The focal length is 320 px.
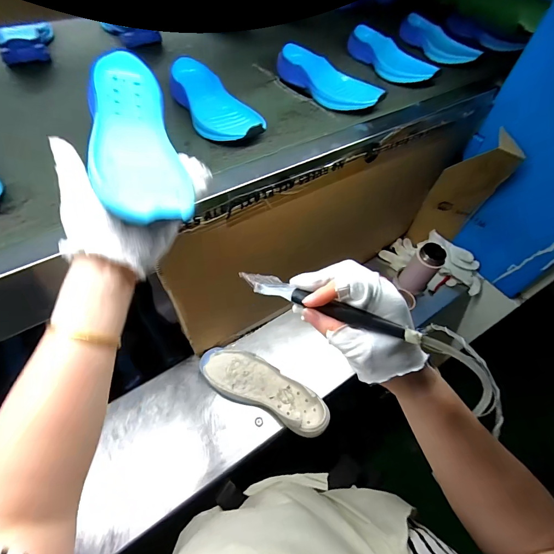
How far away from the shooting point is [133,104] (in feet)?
1.17

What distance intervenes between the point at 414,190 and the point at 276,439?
0.67m

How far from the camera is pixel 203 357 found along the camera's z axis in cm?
70.4

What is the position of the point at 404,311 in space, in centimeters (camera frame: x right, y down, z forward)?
(10.3, 2.8, 25.9)

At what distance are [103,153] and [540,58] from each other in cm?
87.4

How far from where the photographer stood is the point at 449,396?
0.28 metres

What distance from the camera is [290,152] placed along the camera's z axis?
0.48 meters

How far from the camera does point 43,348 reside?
0.27 metres

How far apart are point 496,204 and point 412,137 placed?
0.39 meters

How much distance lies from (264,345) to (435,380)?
1.664 ft

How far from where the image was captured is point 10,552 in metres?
0.20

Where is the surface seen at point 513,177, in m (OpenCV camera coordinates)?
(0.572, -0.240, 0.775)

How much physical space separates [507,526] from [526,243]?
0.72 meters

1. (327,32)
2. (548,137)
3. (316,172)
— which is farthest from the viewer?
(327,32)

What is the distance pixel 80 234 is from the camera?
0.28m

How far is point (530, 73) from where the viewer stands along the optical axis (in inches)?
27.49

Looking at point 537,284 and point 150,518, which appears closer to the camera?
point 150,518

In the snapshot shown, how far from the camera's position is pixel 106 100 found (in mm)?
344

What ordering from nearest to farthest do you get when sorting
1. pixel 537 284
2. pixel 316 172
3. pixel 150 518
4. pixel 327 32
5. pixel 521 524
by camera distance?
pixel 521 524 → pixel 316 172 → pixel 150 518 → pixel 537 284 → pixel 327 32

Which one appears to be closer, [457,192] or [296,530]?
[296,530]

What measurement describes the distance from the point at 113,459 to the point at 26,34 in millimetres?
801

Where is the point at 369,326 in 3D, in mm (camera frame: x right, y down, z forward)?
(76, 41, 263)

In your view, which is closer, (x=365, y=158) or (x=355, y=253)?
(x=365, y=158)
